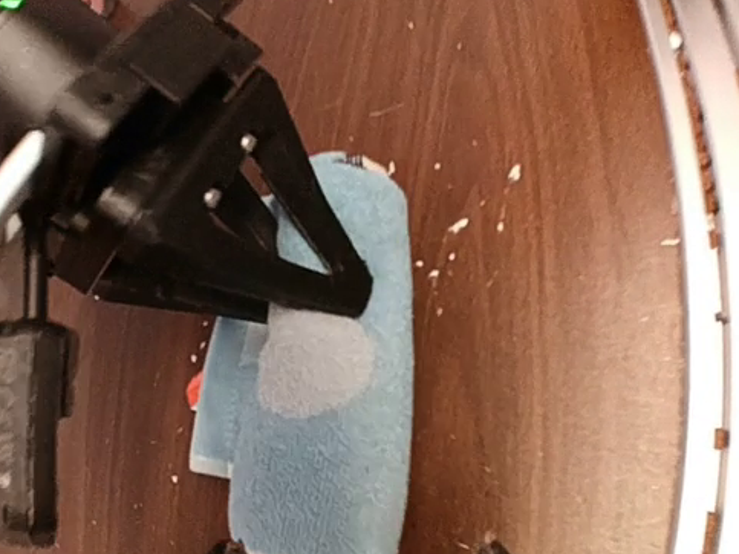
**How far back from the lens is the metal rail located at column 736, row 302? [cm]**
Maybe 16.1 centimeters.

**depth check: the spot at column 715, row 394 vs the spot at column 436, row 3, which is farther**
The spot at column 436, row 3.

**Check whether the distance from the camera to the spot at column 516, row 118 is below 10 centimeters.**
No.

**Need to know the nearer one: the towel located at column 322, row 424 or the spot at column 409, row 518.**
The towel located at column 322, row 424, I think.

